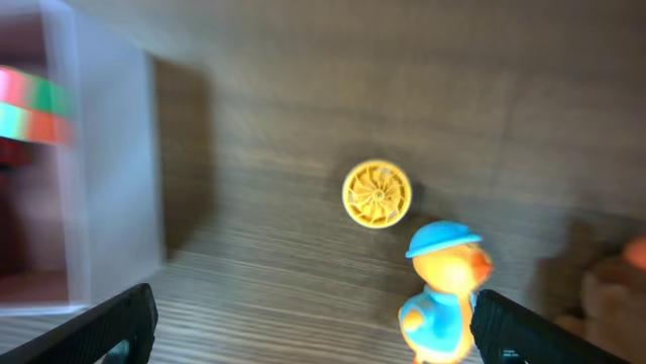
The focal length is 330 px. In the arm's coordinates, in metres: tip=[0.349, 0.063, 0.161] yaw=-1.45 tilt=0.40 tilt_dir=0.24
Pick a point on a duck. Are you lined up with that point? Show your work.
Duck: pixel (451, 262)
Spot straight below the gripper: (331, 216)
Gap right in the picture ≈ 0.083 m
Gap up in the picture ≈ -0.023 m
Picture right, in the arm's axes = (cos(yaw), sin(yaw)) = (cos(-1.45), sin(-1.45)) = (0.121, -0.993)
Picture up, in the arm's axes = (-sin(yaw), cos(yaw)) = (0.993, 0.121)
Move = gap right × picture right + gap up × picture up = 0.083 × (0.121, -0.993) + (-0.023) × (0.993, 0.121) = (-0.013, -0.085) m
Target = tip + move = (0.349, 0.063) + (-0.013, -0.085) = (0.336, -0.022) m
Length of the move = √((-0.013)² + (-0.085)²) = 0.086 m
Lined up (within 0.02 m)? 0.086 ≥ 0.02, so no
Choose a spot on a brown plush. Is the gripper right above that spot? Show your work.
Brown plush: pixel (611, 328)
Spot straight below the gripper: (331, 216)
Gap right in the picture ≈ 0.189 m
Gap up in the picture ≈ -0.066 m
Picture right, in the arm's axes = (cos(yaw), sin(yaw)) = (cos(-1.45), sin(-1.45)) = (0.121, -0.993)
Picture up, in the arm's axes = (-sin(yaw), cos(yaw)) = (0.993, 0.121)
Move = gap right × picture right + gap up × picture up = 0.189 × (0.121, -0.993) + (-0.066) × (0.993, 0.121) = (-0.043, -0.196) m
Target = tip + move = (0.349, 0.063) + (-0.043, -0.196) = (0.306, -0.133) m
Length of the move = √((-0.043)² + (-0.196)²) = 0.201 m
Lined up (within 0.02 m)? 0.201 ≥ 0.02, so no
